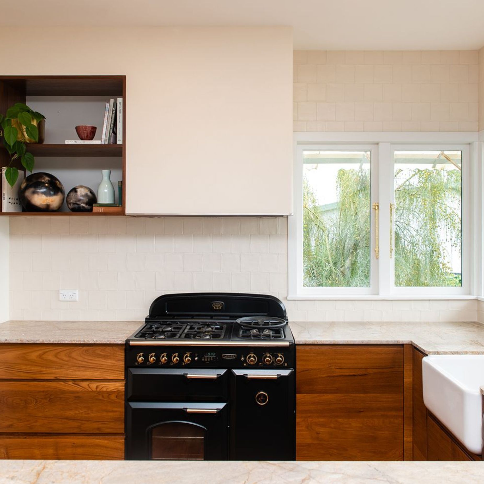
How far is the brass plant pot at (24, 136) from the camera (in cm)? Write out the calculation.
Opposite edges: (18, 131), (45, 131)
True size: about 16.2 cm
Size in the image = 45 - 18 = 27 px
Focal length: about 430 px
Depth = focal length * true size / size in the image = 430 * 16.2 / 27 = 258.0 cm
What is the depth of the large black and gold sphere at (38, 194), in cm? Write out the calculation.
Opposite edges: (18, 192), (64, 192)
True size: about 28.7 cm
Size in the image = 64 - 18 = 46 px
Depth = focal length * true size / size in the image = 430 * 28.7 / 46 = 268.3 cm
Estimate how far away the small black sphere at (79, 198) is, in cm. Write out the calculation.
Opposite edges: (65, 199), (96, 199)
True size: about 19.4 cm
Size in the image = 96 - 65 = 31 px
Depth = focal length * true size / size in the image = 430 * 19.4 / 31 = 269.1 cm
